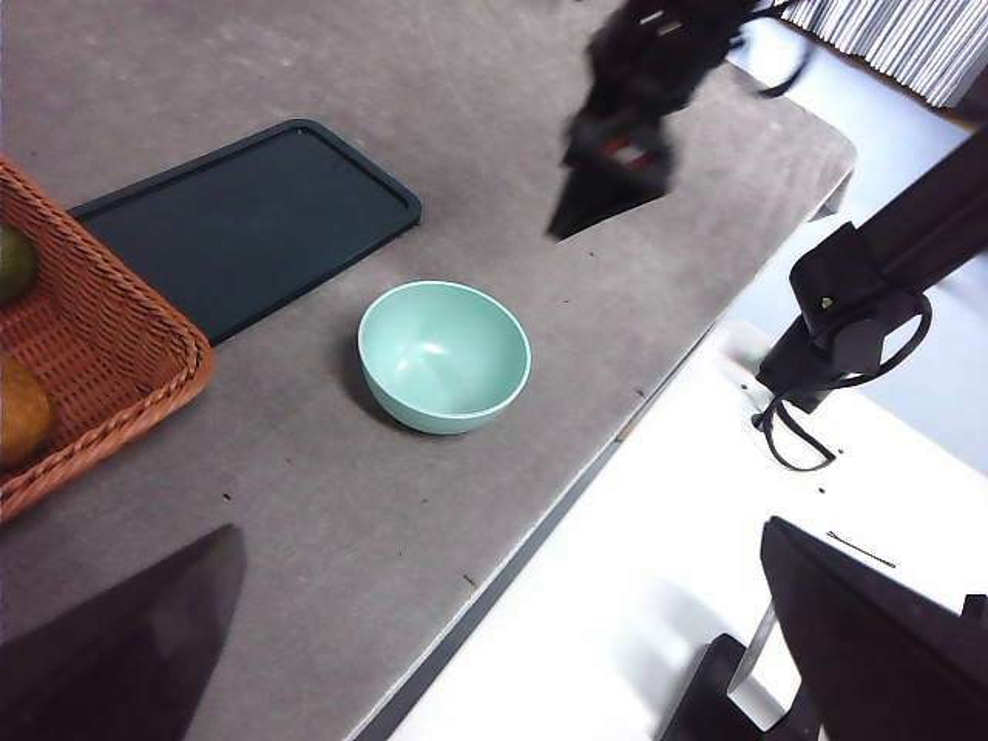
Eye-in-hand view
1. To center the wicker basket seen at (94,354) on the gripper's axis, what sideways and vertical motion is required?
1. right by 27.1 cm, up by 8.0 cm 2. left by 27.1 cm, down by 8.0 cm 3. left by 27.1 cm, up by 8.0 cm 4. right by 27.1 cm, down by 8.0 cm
2
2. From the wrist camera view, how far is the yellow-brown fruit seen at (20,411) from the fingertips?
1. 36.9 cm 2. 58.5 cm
1
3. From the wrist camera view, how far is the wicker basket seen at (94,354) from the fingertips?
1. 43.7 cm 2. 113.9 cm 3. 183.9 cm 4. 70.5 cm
1
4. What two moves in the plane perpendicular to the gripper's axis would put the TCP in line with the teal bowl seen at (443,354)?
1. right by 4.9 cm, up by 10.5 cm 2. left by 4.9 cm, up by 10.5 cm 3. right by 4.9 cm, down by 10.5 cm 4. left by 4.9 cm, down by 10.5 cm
4
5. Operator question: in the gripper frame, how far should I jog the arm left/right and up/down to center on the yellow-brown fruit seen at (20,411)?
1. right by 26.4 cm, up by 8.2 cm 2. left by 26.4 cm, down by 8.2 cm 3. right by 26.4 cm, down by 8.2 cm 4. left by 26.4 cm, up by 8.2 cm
2
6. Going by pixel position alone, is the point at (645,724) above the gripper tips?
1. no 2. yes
1
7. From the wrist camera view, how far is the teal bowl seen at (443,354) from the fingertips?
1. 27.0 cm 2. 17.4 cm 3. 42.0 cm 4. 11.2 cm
3
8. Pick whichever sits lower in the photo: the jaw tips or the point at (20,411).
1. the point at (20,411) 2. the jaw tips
2
